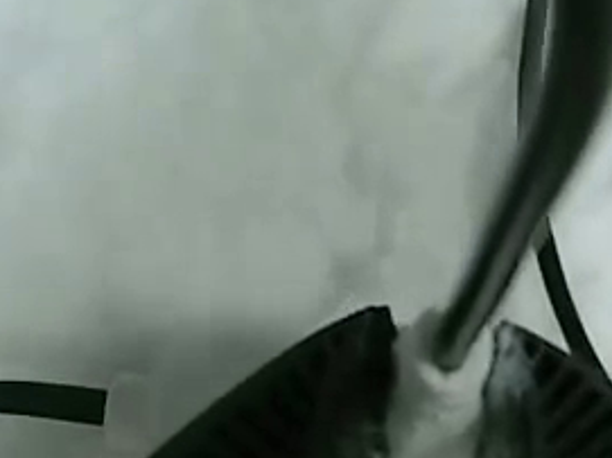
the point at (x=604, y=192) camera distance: 150 mm
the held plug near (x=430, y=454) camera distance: 127 mm
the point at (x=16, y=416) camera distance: 161 mm
